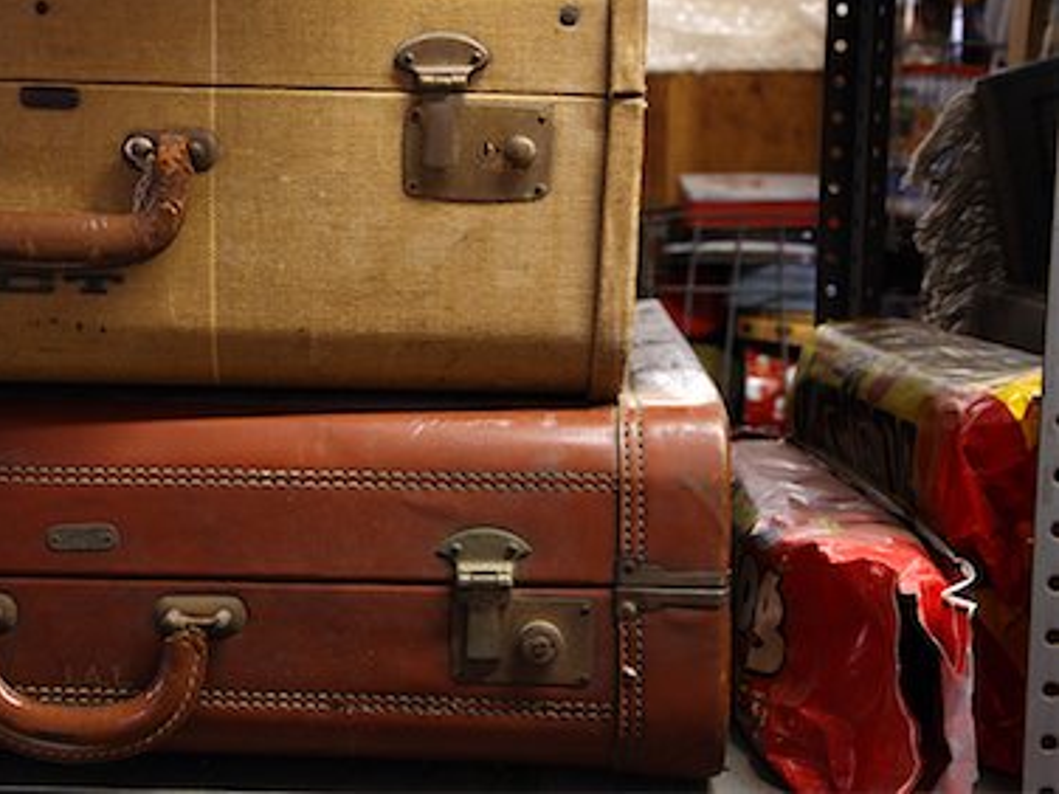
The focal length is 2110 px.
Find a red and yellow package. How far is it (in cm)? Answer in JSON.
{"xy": [944, 468], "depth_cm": 99.8}
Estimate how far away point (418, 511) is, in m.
0.951
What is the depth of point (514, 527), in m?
0.949
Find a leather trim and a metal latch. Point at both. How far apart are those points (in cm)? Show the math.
Leather trim: at (629, 564), depth ~ 94.6 cm
Metal latch: at (468, 130), depth ~ 94.1 cm
Gap in the image plane ~ 20.7 cm
Depth gap = 94.6 - 94.1 = 0.5 cm
Total distance = sqrt(gap in the image plane**2 + depth gap**2) = sqrt(20.7**2 + 0.5**2) = 20.7 cm
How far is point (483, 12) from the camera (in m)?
0.932
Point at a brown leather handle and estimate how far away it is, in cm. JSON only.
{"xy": [71, 719], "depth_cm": 93.9}
